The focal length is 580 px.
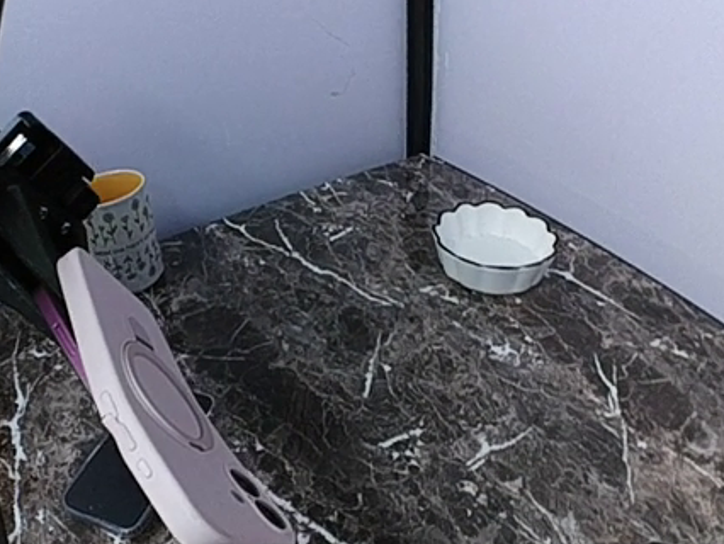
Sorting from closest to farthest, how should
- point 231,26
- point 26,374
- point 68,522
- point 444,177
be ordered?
point 68,522 < point 26,374 < point 231,26 < point 444,177

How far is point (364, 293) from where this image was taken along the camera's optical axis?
2.014ft

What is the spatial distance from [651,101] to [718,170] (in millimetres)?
110

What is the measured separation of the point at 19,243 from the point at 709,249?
0.661m

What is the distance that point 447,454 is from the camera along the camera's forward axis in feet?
1.441

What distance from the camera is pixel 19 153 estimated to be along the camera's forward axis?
23.6cm

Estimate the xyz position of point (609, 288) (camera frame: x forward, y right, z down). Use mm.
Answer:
(621, 281, 15)

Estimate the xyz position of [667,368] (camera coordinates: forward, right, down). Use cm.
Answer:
(51.5, 30.1, 8.9)

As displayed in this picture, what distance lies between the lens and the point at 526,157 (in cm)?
79.3

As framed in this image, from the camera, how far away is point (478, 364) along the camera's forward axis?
20.64 inches

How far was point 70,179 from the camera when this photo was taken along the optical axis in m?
0.269

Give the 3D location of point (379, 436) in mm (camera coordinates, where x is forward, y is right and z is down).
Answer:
(456, 15, 132)

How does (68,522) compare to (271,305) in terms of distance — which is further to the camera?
(271,305)

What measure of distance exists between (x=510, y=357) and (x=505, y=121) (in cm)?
40.7

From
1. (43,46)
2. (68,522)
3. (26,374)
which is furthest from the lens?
(43,46)

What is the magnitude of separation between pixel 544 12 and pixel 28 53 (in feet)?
2.043

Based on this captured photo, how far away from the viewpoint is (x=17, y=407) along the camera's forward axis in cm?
47.0

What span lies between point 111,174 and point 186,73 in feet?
0.563

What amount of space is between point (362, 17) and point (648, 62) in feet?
1.348

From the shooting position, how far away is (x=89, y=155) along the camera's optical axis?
0.651 m

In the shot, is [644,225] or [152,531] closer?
[152,531]

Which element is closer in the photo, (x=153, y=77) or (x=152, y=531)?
(x=152, y=531)

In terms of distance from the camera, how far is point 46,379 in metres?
0.502
